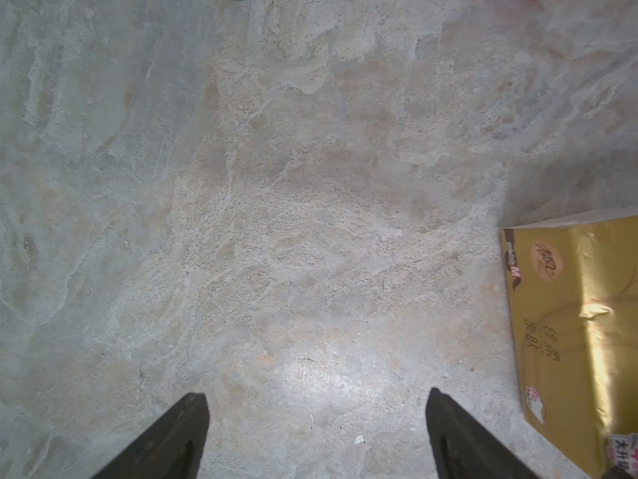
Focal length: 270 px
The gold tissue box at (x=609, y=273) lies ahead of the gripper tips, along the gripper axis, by 7 cm.
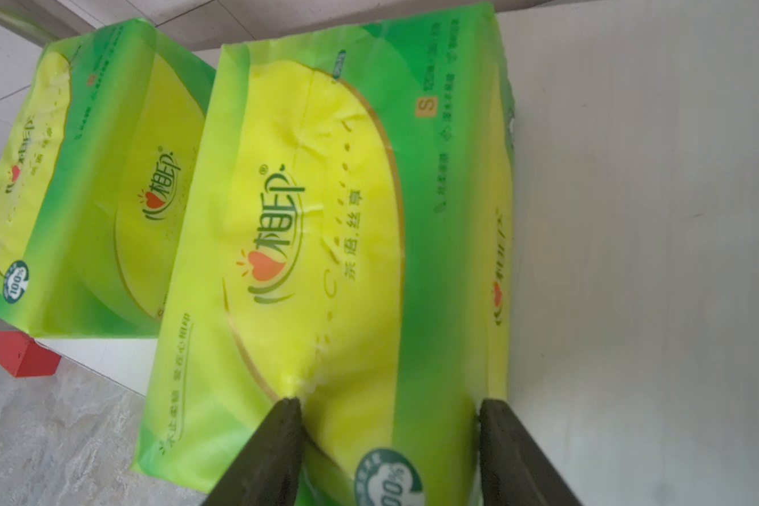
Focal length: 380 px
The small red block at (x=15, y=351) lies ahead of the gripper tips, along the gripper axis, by 17 cm.
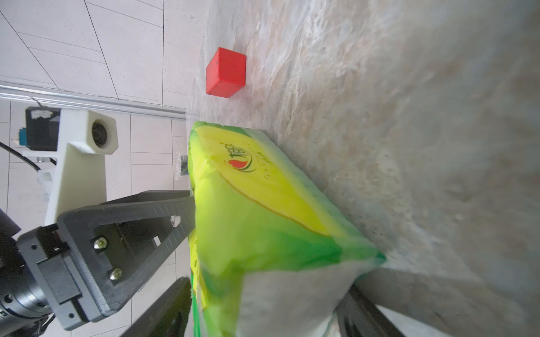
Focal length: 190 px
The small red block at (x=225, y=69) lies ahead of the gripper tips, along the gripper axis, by 16 cm.
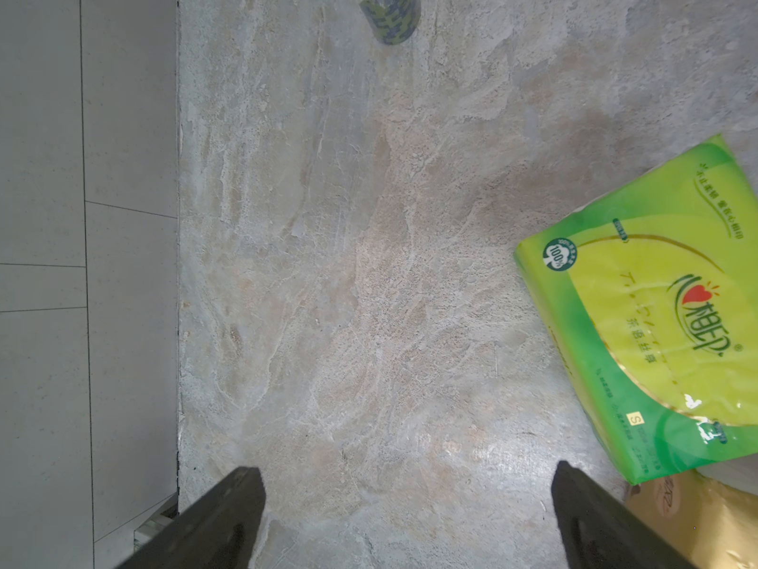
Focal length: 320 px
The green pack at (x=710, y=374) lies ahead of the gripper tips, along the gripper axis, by 5 cm.
